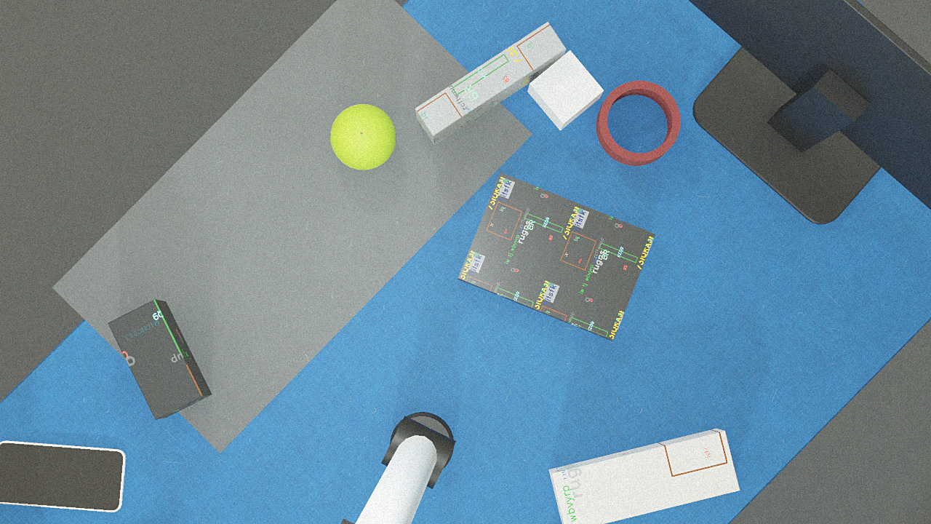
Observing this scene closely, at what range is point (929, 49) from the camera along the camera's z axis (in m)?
2.938

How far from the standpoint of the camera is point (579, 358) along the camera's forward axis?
2.025m

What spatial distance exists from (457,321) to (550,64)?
0.322 meters

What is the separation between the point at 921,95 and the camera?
1624mm

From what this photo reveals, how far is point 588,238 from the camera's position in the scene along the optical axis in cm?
200.2

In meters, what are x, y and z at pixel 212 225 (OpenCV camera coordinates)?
(-0.301, -0.043, 2.031)

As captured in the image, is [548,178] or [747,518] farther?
[747,518]

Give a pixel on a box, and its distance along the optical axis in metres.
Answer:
(645, 479), 1.949 metres

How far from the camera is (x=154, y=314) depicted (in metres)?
1.950

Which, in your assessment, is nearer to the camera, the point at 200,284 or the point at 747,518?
the point at 200,284

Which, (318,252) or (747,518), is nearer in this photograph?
(318,252)

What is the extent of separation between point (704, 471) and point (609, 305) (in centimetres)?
22.1

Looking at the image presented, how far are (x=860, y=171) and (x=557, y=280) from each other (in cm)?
38.6

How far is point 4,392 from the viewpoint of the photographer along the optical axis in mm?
2901

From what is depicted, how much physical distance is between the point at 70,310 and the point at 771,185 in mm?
1373

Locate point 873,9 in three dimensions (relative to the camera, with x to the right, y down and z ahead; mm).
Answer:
(705, -436, 2942)

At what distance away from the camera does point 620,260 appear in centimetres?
200.1

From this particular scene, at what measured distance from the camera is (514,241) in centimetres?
200.2
